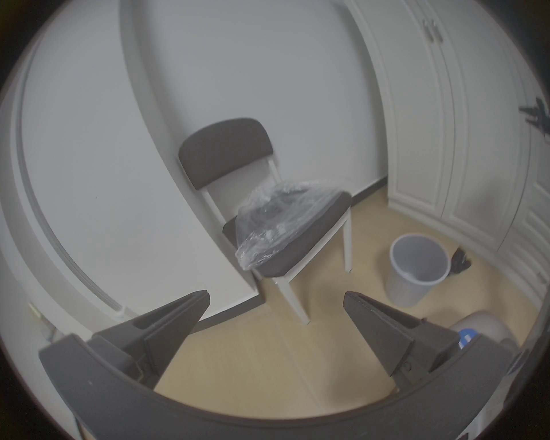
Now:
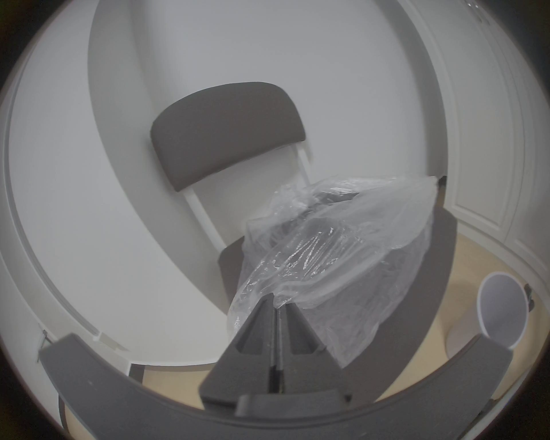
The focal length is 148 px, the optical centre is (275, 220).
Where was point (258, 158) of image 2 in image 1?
[243, 167]
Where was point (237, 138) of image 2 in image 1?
[231, 158]
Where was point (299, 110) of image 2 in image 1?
[269, 132]
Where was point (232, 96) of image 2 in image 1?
[227, 130]
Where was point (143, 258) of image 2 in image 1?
[185, 227]
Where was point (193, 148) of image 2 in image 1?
[206, 165]
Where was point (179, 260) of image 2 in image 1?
[205, 227]
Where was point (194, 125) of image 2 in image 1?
[206, 151]
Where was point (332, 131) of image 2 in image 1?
[293, 145]
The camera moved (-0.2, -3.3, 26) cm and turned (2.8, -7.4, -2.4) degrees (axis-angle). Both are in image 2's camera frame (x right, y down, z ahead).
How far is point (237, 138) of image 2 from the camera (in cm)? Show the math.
Same point in image 1: (231, 158)
Lens distortion: too large to triangulate
Estimated depth ~ 30.8 cm
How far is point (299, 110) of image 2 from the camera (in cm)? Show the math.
Same point in image 1: (269, 132)
Lens distortion: too large to triangulate
Estimated depth ~ 40.7 cm
